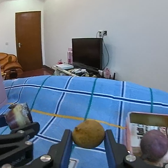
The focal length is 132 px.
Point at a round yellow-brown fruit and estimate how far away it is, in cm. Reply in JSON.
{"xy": [88, 133], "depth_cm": 10.7}
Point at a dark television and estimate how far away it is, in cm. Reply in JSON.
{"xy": [88, 53], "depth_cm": 188.6}
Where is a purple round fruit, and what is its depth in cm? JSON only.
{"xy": [154, 143], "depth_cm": 17.1}
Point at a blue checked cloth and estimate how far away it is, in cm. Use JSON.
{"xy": [91, 99], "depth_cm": 33.8}
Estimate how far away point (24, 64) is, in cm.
396.6
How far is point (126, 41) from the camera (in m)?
1.414
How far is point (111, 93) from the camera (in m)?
0.335
